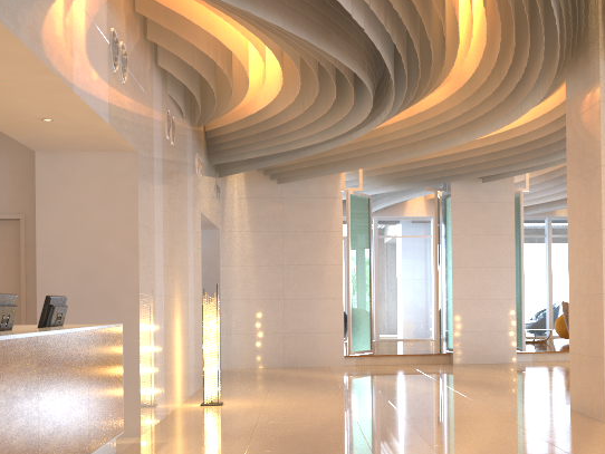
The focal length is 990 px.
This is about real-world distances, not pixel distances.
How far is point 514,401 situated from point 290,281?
8153 mm

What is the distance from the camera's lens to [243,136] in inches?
607

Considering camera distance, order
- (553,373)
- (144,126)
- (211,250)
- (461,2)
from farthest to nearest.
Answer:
(211,250) > (553,373) > (461,2) > (144,126)

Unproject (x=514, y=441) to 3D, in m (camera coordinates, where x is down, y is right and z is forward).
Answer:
(1.81, 1.78, 8.15)

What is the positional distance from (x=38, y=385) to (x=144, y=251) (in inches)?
157

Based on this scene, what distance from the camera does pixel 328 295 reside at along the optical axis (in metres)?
19.1

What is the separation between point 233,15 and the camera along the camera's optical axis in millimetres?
9797

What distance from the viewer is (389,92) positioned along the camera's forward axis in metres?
11.8

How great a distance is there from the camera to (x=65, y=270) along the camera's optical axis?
930 centimetres

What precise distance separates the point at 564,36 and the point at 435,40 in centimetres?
278

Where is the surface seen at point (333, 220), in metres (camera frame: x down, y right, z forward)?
(-0.13, 0.60, 19.22)

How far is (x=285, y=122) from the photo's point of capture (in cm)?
1418

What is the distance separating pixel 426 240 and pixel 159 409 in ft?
55.9

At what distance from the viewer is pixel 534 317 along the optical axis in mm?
26461

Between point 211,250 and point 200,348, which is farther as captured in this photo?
point 211,250

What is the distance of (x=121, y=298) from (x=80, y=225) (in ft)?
2.45

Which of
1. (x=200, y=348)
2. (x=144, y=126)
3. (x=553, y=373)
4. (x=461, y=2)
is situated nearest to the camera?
(x=144, y=126)

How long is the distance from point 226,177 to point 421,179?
12.3 feet

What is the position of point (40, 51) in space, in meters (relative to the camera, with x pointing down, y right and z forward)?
(-0.99, -1.47, 5.99)

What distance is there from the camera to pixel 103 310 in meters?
9.27

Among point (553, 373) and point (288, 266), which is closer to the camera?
point (553, 373)

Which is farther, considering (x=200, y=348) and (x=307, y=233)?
(x=307, y=233)

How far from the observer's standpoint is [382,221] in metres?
26.6
